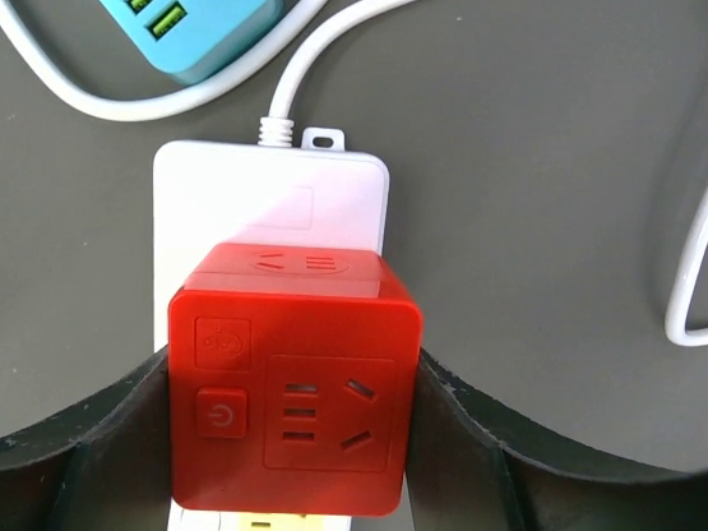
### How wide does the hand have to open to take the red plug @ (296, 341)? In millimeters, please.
Maybe 58 millimeters.

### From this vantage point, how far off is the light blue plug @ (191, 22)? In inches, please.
About 6.0 inches.

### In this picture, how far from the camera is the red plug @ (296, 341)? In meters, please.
Maybe 0.116 meters.

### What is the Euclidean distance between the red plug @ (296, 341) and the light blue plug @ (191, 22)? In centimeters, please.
roughly 10.5 centimeters

